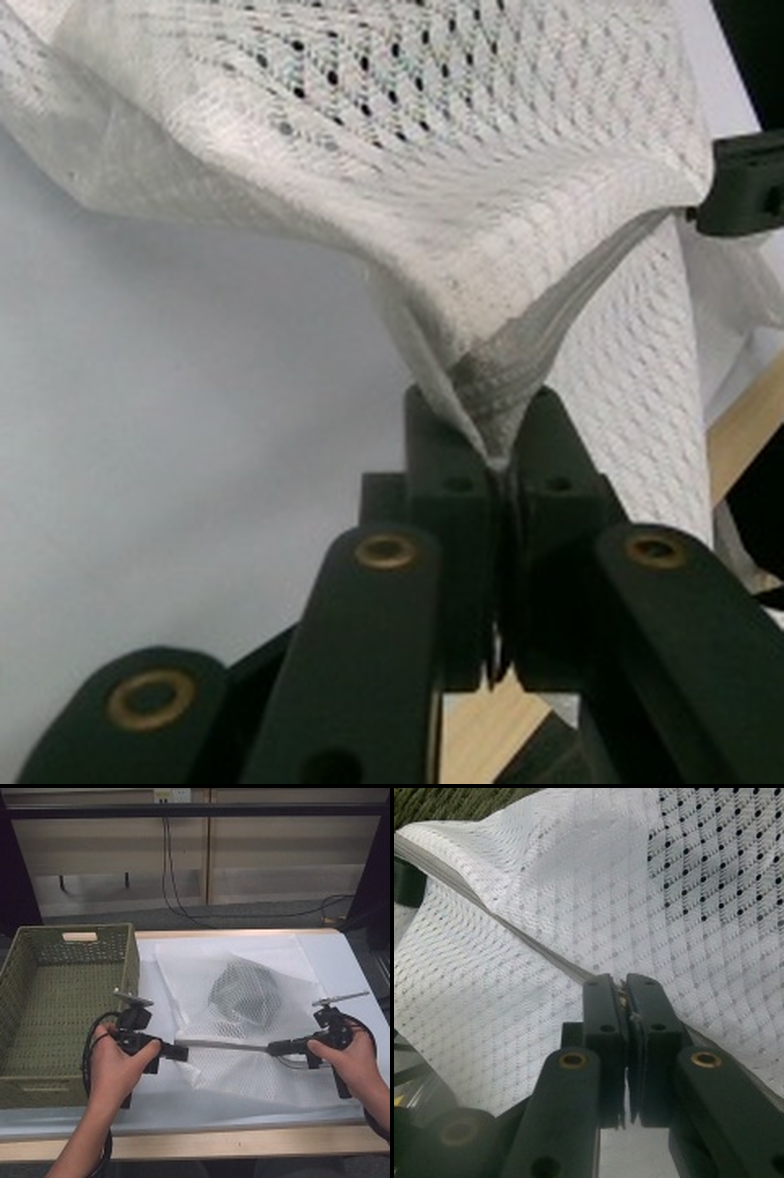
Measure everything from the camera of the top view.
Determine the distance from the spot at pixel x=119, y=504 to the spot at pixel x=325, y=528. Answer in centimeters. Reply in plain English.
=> About 5.8 cm.
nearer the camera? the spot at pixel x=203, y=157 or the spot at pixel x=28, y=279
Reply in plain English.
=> The spot at pixel x=203, y=157, it seems.
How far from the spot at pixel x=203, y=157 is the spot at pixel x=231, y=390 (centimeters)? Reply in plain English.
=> Roughly 8.3 cm in a straight line.
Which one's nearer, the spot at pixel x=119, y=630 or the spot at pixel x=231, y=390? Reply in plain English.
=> Closer: the spot at pixel x=119, y=630
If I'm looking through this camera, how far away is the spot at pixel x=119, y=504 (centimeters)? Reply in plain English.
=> That's 17.2 cm.
